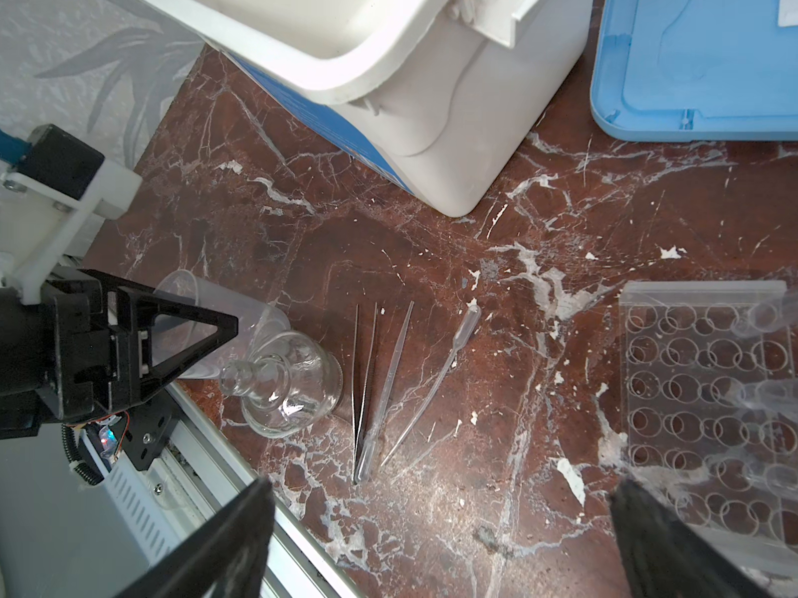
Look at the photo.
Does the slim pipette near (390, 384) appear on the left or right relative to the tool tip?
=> left
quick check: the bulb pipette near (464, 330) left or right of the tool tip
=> right
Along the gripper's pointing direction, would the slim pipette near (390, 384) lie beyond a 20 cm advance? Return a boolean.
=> false
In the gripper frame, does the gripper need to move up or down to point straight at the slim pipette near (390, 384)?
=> down
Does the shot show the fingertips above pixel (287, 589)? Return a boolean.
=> true
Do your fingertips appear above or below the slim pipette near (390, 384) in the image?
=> below
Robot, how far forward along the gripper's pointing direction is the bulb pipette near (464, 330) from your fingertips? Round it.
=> 17 cm
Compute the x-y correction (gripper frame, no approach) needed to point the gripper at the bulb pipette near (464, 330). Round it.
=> 2 cm right, then 5 cm down
